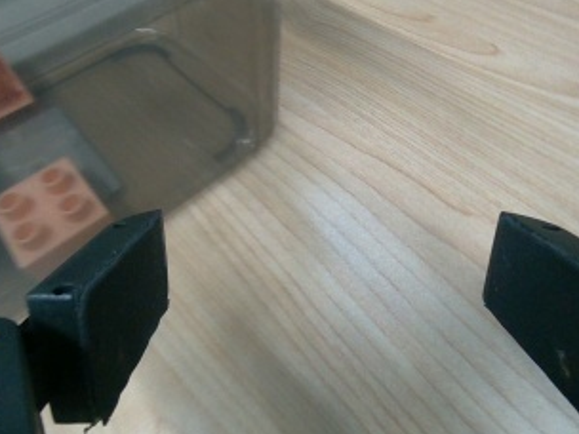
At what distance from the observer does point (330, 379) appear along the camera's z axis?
0.13m

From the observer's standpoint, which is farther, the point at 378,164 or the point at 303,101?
the point at 303,101

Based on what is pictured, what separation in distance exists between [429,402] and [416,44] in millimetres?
176

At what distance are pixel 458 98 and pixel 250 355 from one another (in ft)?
0.49

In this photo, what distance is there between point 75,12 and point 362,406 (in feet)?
0.87

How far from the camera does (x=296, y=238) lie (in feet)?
0.52

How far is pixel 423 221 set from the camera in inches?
6.25

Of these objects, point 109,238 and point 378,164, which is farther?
point 378,164

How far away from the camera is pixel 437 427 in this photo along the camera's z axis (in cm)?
12.0

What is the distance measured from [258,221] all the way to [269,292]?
3.0 cm

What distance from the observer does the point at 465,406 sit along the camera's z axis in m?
0.12

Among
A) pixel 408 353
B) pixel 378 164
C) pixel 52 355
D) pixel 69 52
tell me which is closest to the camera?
pixel 52 355

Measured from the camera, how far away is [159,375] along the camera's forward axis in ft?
0.44

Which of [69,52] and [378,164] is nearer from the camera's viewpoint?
[378,164]

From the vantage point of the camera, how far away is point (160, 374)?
133 millimetres

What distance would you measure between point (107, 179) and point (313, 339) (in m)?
0.11

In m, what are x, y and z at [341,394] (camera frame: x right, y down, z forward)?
(0.016, 0.055, 0.127)

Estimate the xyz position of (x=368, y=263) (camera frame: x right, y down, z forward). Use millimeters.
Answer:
(29, 17, 150)

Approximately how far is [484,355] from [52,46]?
25.9 centimetres

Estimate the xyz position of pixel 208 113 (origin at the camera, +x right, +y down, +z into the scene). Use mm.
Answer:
(-39, -50, 197)

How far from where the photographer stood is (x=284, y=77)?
8.29 inches

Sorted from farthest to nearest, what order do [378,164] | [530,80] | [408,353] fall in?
[530,80] > [378,164] > [408,353]

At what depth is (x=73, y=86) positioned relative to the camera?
213 millimetres
